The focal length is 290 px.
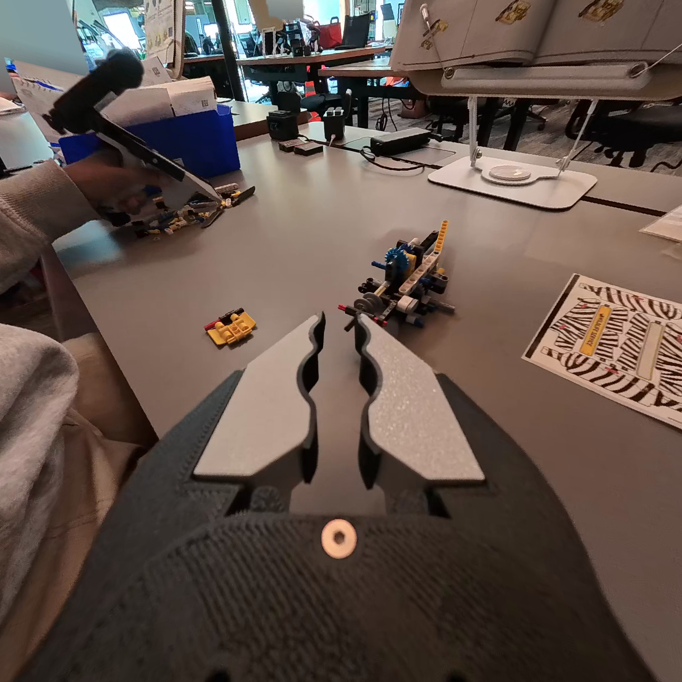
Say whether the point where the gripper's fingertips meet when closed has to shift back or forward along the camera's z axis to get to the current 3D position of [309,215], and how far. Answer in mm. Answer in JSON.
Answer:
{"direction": "forward", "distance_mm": 280}

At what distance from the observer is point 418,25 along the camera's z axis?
0.377 meters

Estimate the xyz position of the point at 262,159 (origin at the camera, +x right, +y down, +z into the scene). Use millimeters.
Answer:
(-179, -413, 650)

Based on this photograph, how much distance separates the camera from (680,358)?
217 millimetres

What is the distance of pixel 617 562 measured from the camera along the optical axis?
13.9cm

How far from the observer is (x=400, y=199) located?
0.454 metres

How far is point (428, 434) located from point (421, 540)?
27mm

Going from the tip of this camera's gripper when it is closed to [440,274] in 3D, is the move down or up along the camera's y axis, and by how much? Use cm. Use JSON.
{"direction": "up", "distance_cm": 4.6}

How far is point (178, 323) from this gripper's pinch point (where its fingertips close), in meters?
0.205

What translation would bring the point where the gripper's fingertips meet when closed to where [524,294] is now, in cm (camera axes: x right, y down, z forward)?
(17.9, -3.1, 12.7)

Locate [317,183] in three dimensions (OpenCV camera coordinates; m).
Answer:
(-0.044, -0.288, 0.524)

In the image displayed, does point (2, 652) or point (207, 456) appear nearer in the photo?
point (207, 456)

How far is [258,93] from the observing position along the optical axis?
164.58 inches

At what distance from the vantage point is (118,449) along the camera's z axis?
23.0 centimetres

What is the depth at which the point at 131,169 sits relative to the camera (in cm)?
37.6

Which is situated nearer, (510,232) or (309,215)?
(510,232)

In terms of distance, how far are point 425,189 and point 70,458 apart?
1.791ft

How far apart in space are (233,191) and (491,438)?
55.9 centimetres

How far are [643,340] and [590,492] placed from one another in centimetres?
15.3

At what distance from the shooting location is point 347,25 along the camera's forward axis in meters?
2.778

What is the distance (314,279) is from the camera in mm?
317

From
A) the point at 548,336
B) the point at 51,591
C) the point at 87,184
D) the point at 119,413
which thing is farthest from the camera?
the point at 87,184

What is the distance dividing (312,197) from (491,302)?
34.5cm

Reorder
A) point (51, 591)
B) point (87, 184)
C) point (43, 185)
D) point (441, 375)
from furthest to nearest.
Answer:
point (87, 184)
point (43, 185)
point (51, 591)
point (441, 375)

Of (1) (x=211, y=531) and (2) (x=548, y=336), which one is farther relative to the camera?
(2) (x=548, y=336)

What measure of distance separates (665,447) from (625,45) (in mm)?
381

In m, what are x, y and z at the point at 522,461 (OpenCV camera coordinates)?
(0.043, 0.028, 0.067)
